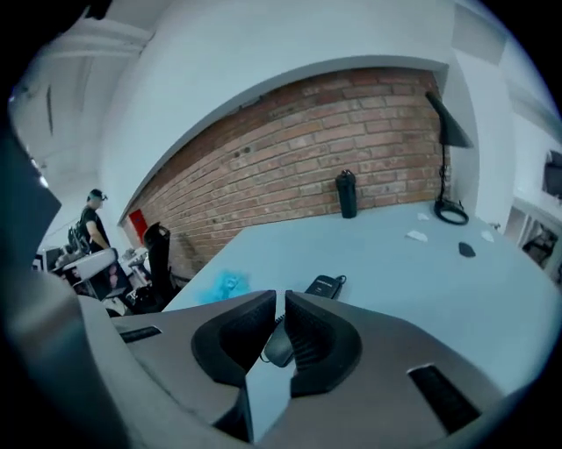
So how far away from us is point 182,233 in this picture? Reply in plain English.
It's roughly 115.7 cm from the lens.

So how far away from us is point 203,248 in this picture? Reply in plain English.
It's roughly 114.0 cm from the lens.

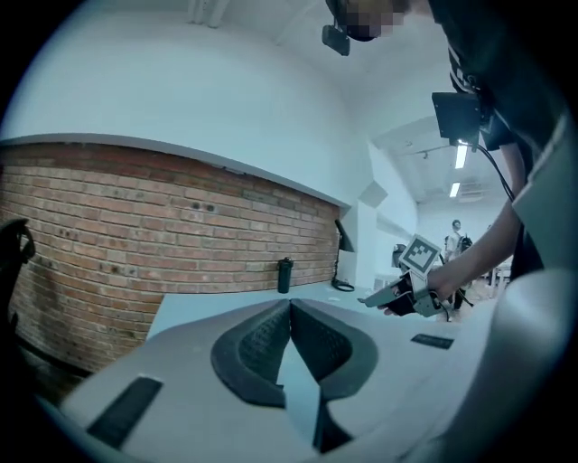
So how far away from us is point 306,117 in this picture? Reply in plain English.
It's roughly 85.0 cm from the lens.

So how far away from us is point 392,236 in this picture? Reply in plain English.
It's roughly 226.7 cm from the lens.

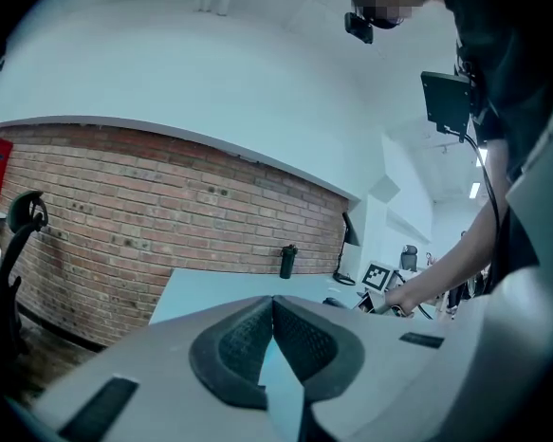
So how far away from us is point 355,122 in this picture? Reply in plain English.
It's roughly 111.0 cm from the lens.

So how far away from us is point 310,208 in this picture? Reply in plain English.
It's roughly 103.1 cm from the lens.

